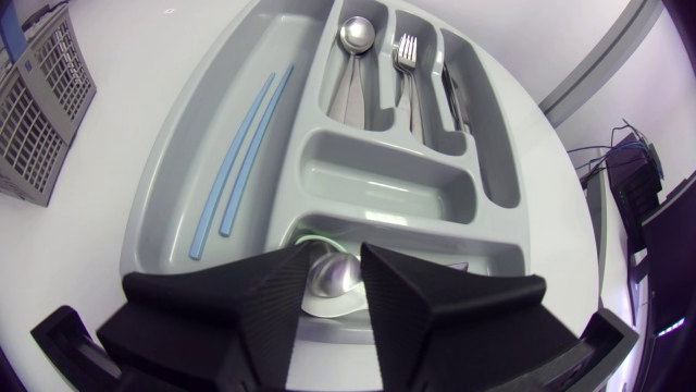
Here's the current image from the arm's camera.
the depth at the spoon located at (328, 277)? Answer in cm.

Roughly 11.9 cm.

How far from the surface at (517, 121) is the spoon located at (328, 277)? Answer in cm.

Roughly 40.0 cm.

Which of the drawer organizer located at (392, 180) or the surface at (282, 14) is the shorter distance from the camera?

The drawer organizer located at (392, 180).

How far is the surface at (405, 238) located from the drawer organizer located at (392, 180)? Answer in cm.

Roughly 4.8 cm.

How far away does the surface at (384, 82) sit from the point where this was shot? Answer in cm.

Roughly 21.9 cm.

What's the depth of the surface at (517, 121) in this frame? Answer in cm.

Roughly 32.6 cm.

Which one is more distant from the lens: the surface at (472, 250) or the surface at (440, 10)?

The surface at (440, 10).

